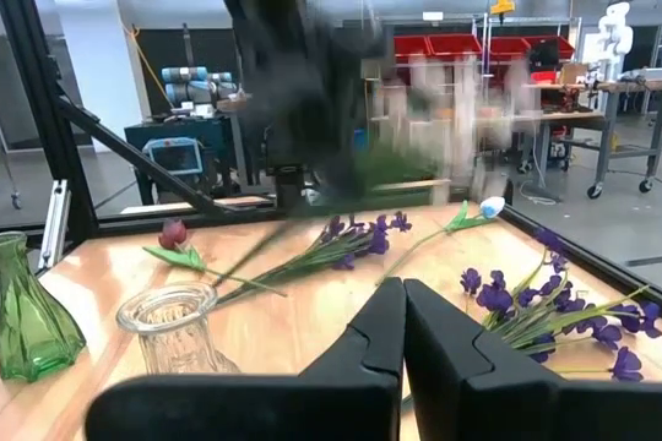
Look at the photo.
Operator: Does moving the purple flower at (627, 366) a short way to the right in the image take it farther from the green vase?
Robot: yes
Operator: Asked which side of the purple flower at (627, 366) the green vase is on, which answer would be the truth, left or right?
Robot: left
